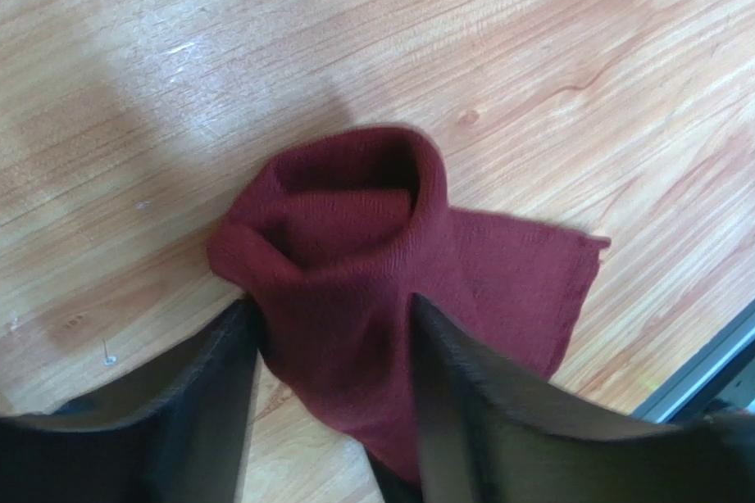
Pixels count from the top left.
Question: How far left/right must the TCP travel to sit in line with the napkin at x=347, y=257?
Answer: right 0.3 cm

